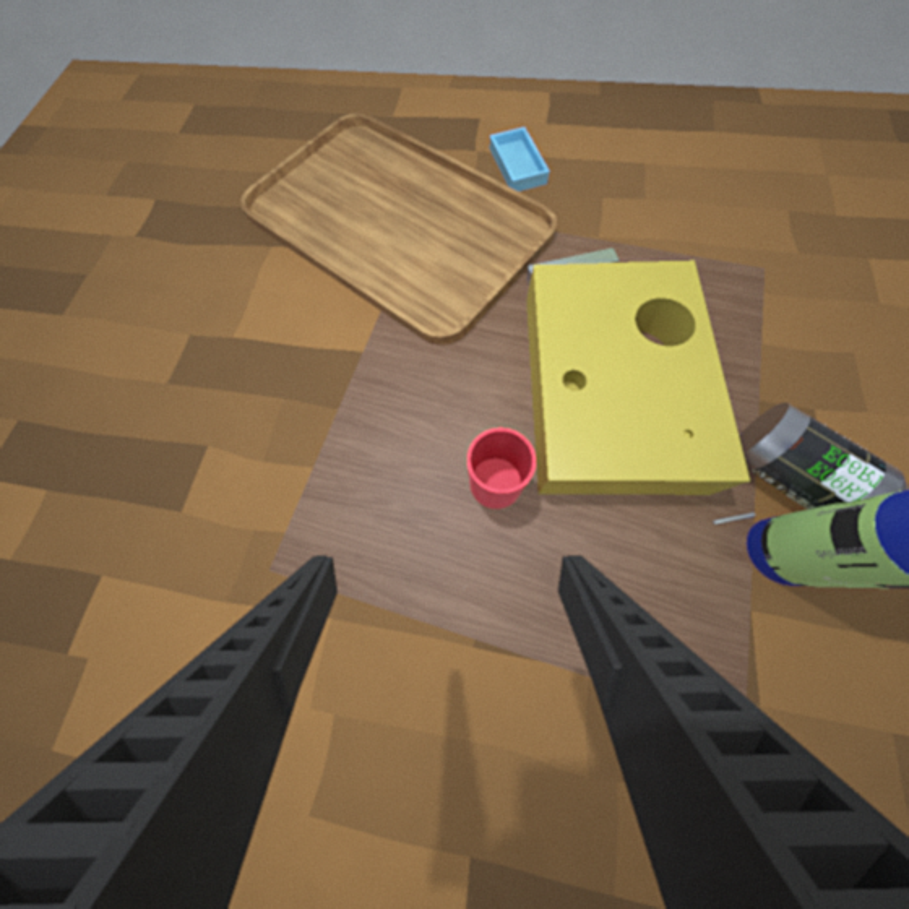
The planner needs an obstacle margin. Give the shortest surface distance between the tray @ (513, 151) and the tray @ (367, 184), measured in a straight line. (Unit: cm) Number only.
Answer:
1.0
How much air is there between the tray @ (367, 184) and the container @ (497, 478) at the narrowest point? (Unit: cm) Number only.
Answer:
11.9
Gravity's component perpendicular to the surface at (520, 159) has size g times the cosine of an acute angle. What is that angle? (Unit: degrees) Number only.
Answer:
1
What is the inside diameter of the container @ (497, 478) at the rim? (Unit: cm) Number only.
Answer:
4.1
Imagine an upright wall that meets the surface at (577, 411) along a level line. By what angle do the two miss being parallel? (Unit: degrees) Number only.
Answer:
90
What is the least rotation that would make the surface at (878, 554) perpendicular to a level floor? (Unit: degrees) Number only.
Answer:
0
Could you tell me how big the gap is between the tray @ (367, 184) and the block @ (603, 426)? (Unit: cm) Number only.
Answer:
2.3
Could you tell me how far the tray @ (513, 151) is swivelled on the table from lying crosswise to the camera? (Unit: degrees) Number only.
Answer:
73
